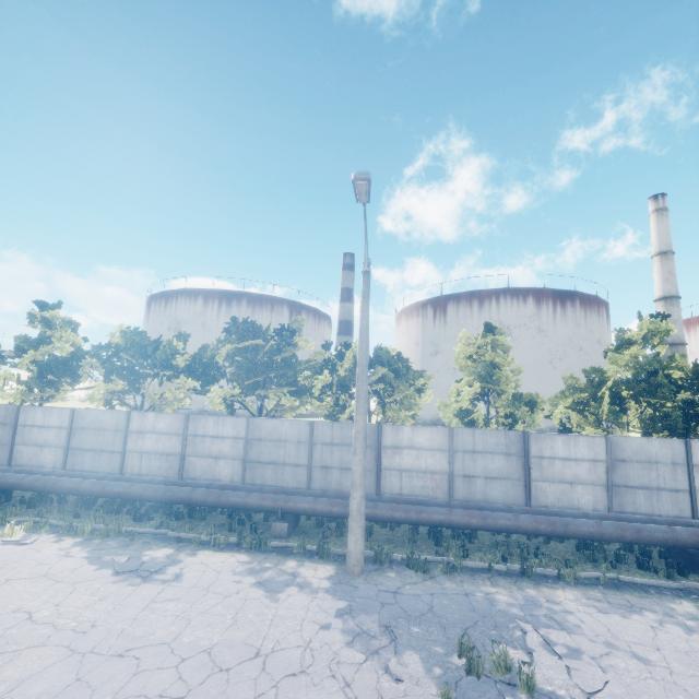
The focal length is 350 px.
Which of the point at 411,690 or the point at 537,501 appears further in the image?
the point at 537,501

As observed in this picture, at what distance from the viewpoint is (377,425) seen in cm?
1459

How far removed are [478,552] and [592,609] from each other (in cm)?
342

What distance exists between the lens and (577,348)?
73812mm

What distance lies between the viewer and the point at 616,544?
12430 millimetres

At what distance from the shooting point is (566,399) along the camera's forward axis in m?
16.0

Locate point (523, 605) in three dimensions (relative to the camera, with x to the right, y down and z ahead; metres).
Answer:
(4.12, 6.05, 8.26)

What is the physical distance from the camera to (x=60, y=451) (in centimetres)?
1631

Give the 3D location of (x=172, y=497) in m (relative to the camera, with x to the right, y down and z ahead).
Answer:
(-6.22, 5.19, 12.25)

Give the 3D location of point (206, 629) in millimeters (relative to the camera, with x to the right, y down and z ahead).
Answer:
(-2818, 5539, 6910)

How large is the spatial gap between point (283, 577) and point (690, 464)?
15.1m

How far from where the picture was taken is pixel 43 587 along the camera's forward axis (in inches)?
320

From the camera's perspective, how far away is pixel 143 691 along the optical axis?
5398mm

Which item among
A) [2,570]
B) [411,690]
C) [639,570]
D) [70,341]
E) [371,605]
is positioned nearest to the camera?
[411,690]

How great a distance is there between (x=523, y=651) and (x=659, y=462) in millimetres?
10826

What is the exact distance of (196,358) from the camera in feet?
58.1

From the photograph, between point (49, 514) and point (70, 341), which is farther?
point (70, 341)

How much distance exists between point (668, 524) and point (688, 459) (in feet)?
11.6

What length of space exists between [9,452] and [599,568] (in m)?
24.5

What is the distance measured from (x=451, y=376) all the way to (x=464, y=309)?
1536 centimetres

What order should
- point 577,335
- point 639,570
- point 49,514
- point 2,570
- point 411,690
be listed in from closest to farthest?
point 411,690 < point 2,570 < point 639,570 < point 49,514 < point 577,335

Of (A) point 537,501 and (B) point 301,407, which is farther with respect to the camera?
(B) point 301,407

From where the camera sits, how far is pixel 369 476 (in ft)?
47.2
